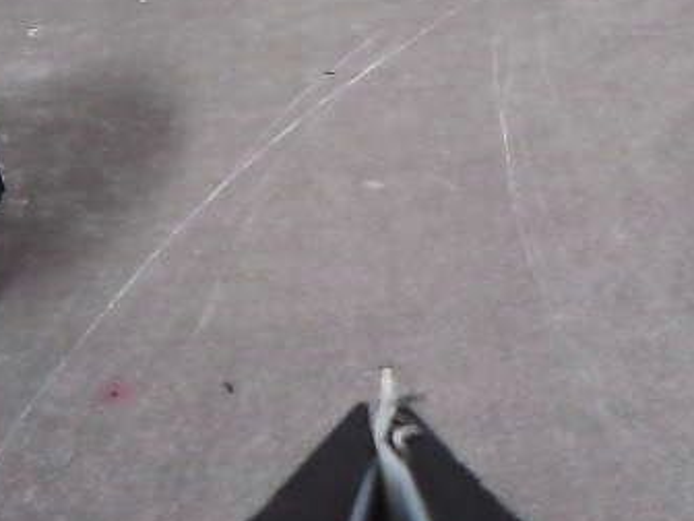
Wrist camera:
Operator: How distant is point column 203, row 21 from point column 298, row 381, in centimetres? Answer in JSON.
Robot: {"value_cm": 33}
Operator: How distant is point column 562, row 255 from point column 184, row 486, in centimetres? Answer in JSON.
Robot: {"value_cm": 17}
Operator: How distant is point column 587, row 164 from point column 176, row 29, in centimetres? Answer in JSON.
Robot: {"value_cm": 28}
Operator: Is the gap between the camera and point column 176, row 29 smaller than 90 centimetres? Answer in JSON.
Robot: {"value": true}
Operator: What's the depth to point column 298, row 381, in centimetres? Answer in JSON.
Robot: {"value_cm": 31}
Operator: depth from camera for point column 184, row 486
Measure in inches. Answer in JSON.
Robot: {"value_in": 11}
